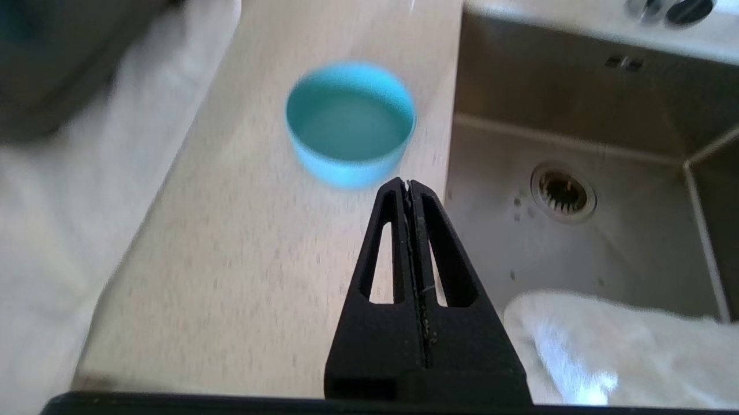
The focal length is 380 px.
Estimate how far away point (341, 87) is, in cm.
36.9
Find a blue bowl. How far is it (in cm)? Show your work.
Position in the image: (350, 113)
Edges: (337, 63), (367, 185)
Span in pixels = √((367 - 337)² + (185 - 63)²) = 126 px
True span ≈ 12.0 cm
Depth = focal length × true span / span in pixels = 380 × 12.0 / 126 = 36.2 cm
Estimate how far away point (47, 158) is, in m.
0.33
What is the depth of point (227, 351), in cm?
27.7
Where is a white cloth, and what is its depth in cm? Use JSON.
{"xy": [81, 177], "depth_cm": 32.0}
